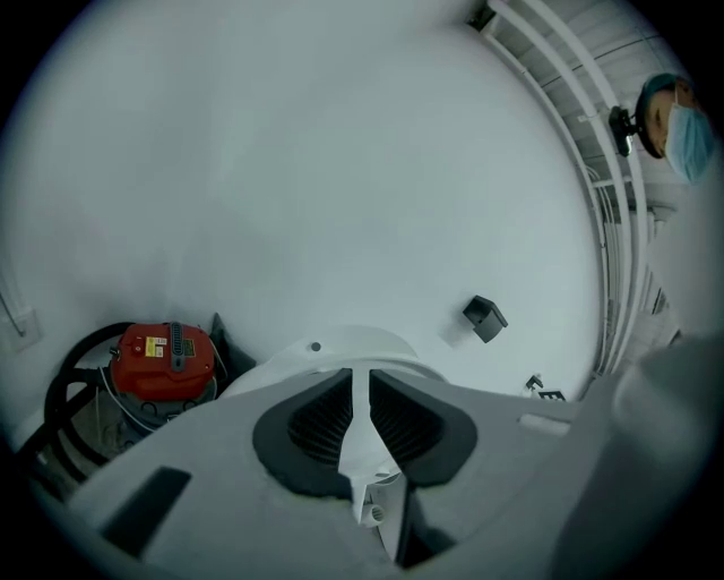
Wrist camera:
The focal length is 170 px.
From the lens, the point at <315, 256> is about 557 mm away.
The scene depth at the point at <378, 249> is 577 mm.
The distance from the camera to the point at <247, 271> is 538 mm.
Checking the point at <242, 159> against the point at <449, 145>, the farther from the camera turns out to be the point at <449, 145>.
Looking through the camera, the point at <457, 246> is about 608 mm away.
From the viewpoint of this photo, the point at <487, 325> is 592 mm away.
